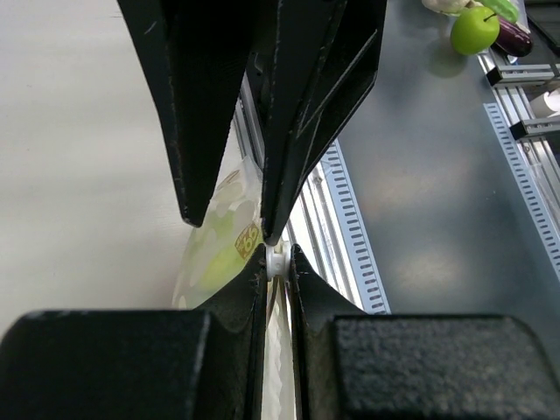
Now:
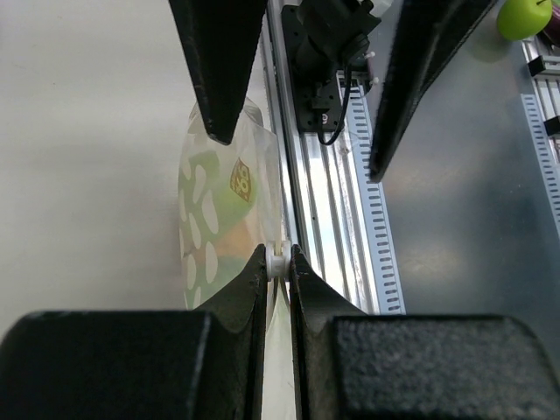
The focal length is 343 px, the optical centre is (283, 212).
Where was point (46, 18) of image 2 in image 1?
[18, 88]
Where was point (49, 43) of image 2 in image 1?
[22, 111]
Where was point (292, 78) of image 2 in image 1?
[260, 115]
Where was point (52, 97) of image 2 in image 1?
[28, 162]
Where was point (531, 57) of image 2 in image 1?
[488, 68]
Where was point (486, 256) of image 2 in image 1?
[471, 265]
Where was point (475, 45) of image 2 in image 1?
[433, 63]
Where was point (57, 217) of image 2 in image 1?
[40, 278]
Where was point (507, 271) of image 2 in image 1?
[493, 277]
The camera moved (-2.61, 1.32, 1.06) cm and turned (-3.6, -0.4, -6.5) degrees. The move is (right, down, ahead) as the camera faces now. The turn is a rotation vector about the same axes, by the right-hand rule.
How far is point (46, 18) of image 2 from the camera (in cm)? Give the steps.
In image 1: (18, 88)
Lens distortion: small
Without the rotation = (18, 88) rotated by (3.6, 0.4, 6.5) degrees = (32, 34)
Shift in y = 34 - 18 = 16 px
Pixels from centre = 34 - 212 = -178 px
Depth = (focal length * move down - pixels from centre * move ahead) / shift = (343 * 1.32 - (-178) * 1.06) / 16 = (452.76 - (-188.68)) / 16 = 641.44 / 16 = 40.1 cm
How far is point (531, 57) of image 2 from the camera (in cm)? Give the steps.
In image 1: (488, 68)
Lens distortion: small
Without the rotation = (488, 68) rotated by (3.6, 0.4, 6.5) degrees = (514, 67)
Shift in x = 514 - 531 = -17 px
Pixels from centre = 514 - 283 = 231 px
Depth = (focal length * move right - pixels from centre * move ahead) / shift = (343 * (-2.61) - 231 * 1.06) / (-17) = (-895.23 - 244.86) / (-17) = -1140.09 / (-17) = 67.1 cm
